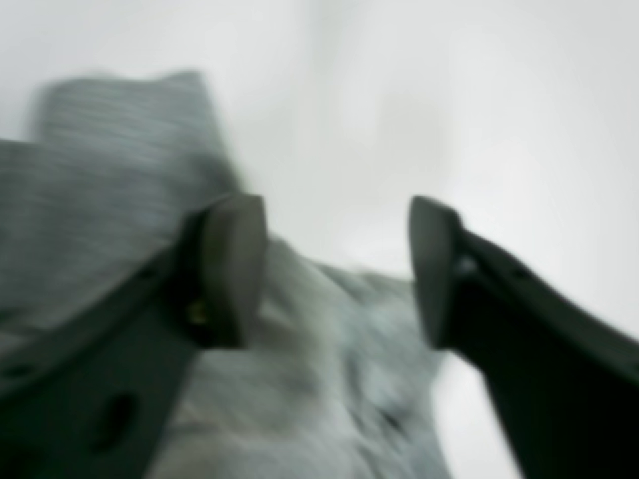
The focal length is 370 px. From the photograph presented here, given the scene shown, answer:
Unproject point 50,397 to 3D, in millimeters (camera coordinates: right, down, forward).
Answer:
(-39, 23, 54)

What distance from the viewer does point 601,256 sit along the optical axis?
0.792 feet

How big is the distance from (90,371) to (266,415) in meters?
0.158

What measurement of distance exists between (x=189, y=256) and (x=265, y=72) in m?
0.169

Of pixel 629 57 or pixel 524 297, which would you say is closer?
pixel 524 297

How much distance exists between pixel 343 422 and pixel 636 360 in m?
0.182

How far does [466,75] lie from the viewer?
0.234 meters

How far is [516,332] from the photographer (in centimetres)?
6.8

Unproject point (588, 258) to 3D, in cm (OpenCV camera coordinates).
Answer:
(18.3, 1.3, 24.0)

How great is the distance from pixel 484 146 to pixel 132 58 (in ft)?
0.718

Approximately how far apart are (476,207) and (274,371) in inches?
6.27

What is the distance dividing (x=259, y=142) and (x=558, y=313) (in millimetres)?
186

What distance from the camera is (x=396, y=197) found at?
225 mm

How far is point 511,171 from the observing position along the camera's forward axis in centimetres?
23.5

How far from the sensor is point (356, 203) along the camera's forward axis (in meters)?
0.222

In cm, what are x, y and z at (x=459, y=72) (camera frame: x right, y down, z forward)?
(9.1, -10.9, 23.4)

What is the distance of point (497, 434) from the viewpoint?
8.97 inches

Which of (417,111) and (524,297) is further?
(417,111)

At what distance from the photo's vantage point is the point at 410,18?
0.231m

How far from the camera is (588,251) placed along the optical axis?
240mm

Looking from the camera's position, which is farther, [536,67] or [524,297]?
[536,67]
